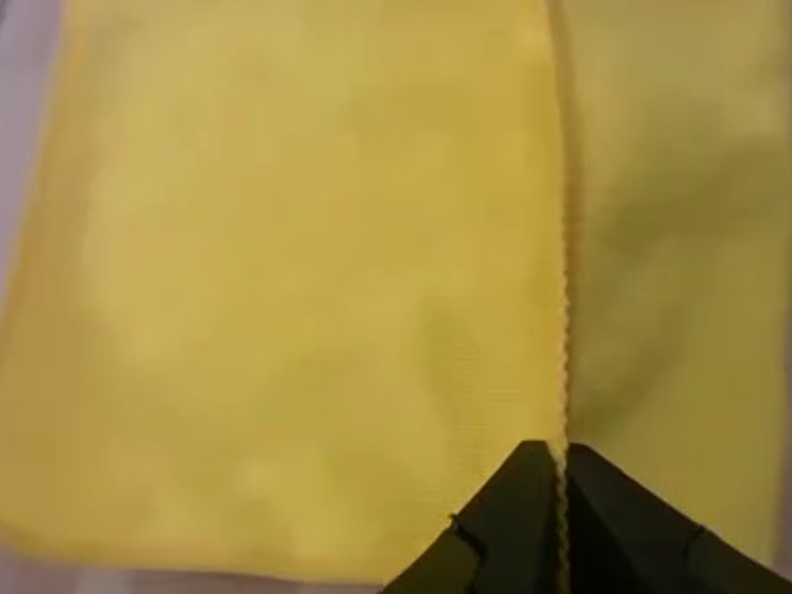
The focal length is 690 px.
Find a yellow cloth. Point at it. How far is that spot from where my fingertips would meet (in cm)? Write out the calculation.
Where the fingertips would meet: at (555, 471), depth ≈ 11.0 cm
Yellow cloth: at (275, 369), depth ≈ 18.1 cm
Forward = object depth - fingertip depth = 18.1 - 11.0 = 7.1 cm
Right of the fingertips ≈ -6.7 cm
Down from the fingertips ≈ -1.4 cm
Straight-line distance = √(forward² + right² + down²) = √(7.1² + (-6.7)² + (-1.4)²) = 9.9 cm
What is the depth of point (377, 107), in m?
0.190
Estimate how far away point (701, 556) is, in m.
0.068
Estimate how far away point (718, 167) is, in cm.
17.0
